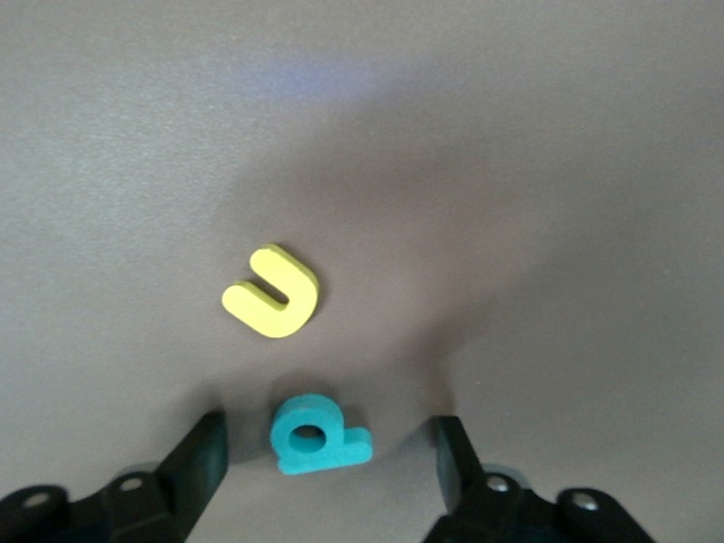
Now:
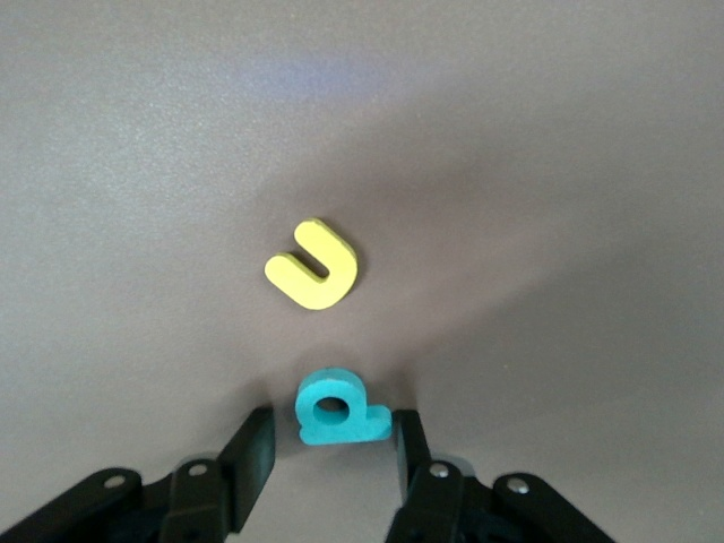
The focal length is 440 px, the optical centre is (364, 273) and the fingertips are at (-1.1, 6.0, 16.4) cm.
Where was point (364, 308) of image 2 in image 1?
[330, 330]
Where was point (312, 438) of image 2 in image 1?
[291, 468]
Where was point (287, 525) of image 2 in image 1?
out of view
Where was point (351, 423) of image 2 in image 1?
[329, 449]
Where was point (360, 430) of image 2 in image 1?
[339, 455]
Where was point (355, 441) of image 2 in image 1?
[335, 467]
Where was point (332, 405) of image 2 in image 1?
[308, 432]
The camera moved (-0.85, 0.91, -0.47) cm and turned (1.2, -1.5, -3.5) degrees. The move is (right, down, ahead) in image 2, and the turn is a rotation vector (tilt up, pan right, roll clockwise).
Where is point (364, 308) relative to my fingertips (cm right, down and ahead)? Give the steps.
In image 1: (330, 330)
Lens distortion: small
Without the rotation = (330, 330) rotated by (-1.2, 1.5, 3.5) degrees = (338, 337)
Disparity in y = 337 − 308 = 29 px
Pixels from centre = 337 − 273 = 64 px
Depth = (focal length × move down − pixels from centre × move ahead) ÷ disparity = (440 × 0.91 − 64 × (-0.47)) ÷ 29 = (400.4 − (-30.08)) ÷ 29 = 430.48 ÷ 29 = 14.8 cm
Right of the camera = (x − centre x) × depth ÷ focal length = (364 − 364) × 14.8 ÷ 440 = 0.0 cm
Down from the camera = (y − centre y) × depth ÷ focal length = (308 − 273) × 14.8 ÷ 440 = 1.2 cm
Offset = (right, down, depth) − fingertips = (0.0, 1.2, 14.8) − (-1.1, 6.0, 16.4) = (1.1, -4.8, -1.6) cm
Is that point where the fingertips would close? no
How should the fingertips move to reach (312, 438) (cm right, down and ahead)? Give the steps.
In image 1: (291, 468)
Lens distortion: small
Without the rotation = (291, 468) rotated by (-1.2, 1.5, 3.5) degrees = (290, 474)
Disparity in y = 474 − 438 = 36 px
Pixels from centre = 474 − 273 = 201 px
Depth = (focal length × move down − pixels from centre × move ahead) ÷ disparity = (440 × 0.91 − 201 × (-0.47)) ÷ 36 = (400.4 − (-94.47)) ÷ 36 = 494.87 ÷ 36 = 13.7 cm
Right of the camera = (x − centre x) × depth ÷ focal length = (312 − 364) × 13.7 ÷ 440 = -1.6 cm
Down from the camera = (y − centre y) × depth ÷ focal length = (438 − 273) × 13.7 ÷ 440 = 5.1 cm
Offset = (right, down, depth) − fingertips = (-1.6, 5.1, 13.7) − (-1.1, 6.0, 16.4) = (-0.5, -0.9, -2.7) cm
Is that point where the fingertips would close? maybe
